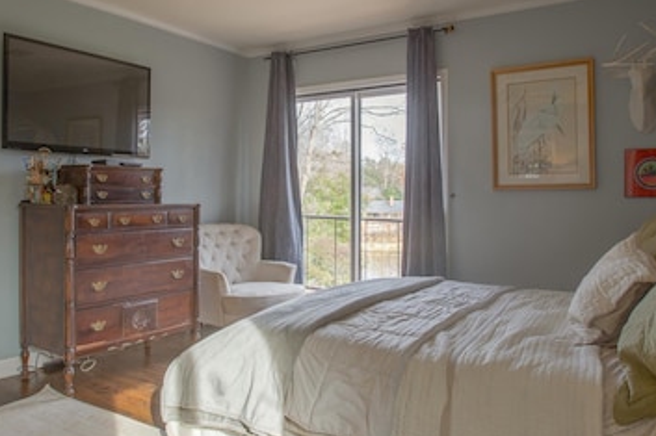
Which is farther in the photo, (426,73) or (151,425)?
(426,73)

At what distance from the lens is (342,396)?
1.86 meters

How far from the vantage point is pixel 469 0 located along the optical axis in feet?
12.5

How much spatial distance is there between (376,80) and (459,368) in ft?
10.4

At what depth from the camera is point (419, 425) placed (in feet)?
5.78

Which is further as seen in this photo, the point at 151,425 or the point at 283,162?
the point at 283,162

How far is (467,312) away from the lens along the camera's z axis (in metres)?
2.41

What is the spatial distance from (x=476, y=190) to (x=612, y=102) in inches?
41.3

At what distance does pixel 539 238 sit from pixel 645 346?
7.89ft

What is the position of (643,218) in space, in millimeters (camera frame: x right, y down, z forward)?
(2052, -6, 3592)

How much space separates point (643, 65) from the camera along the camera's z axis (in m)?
3.37

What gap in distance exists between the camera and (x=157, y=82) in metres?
4.20

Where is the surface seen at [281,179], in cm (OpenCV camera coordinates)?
(-45, -37, 479)

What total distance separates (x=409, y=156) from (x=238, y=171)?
5.90 ft

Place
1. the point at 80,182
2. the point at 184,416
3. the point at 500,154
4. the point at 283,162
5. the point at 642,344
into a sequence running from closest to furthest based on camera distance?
the point at 642,344, the point at 184,416, the point at 80,182, the point at 500,154, the point at 283,162

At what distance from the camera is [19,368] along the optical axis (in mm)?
3252

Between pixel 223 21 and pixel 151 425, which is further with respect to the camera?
pixel 223 21

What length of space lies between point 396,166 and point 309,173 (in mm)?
861

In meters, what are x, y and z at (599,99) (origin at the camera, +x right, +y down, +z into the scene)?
(1.83, -0.82, 3.68)

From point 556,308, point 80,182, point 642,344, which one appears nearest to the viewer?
point 642,344

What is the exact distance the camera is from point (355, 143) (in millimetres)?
4655

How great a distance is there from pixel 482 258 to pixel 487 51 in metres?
1.57

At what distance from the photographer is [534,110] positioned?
12.7 ft
